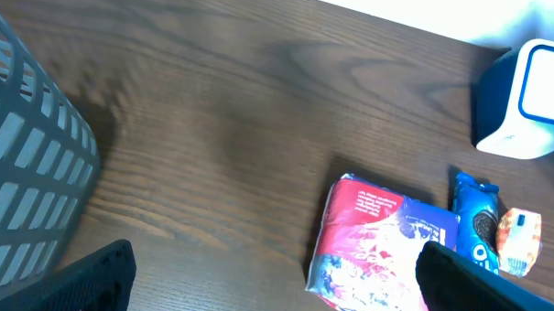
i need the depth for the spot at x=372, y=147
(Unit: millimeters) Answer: Roughly 370 mm.
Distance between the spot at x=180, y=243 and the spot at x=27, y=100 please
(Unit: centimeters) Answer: Roughly 18.3 cm.
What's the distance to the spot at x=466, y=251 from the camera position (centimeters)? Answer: Roughly 32.2 cm.
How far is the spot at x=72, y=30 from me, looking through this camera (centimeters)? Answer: Roughly 35.5 cm.
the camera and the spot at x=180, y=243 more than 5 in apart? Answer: Yes.
